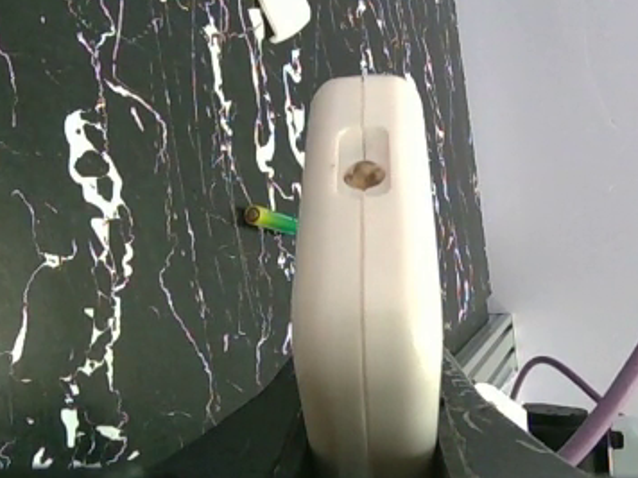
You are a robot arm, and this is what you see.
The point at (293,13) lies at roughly 43.3cm from the camera.
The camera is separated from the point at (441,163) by 67.6cm.
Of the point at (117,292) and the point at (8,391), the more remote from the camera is the point at (117,292).
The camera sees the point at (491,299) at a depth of 87.1cm.
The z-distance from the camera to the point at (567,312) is 83.1cm.
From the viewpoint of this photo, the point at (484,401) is 10.2cm away.
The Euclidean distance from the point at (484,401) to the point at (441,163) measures 59.0cm.
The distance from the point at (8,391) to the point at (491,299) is 70.9cm.
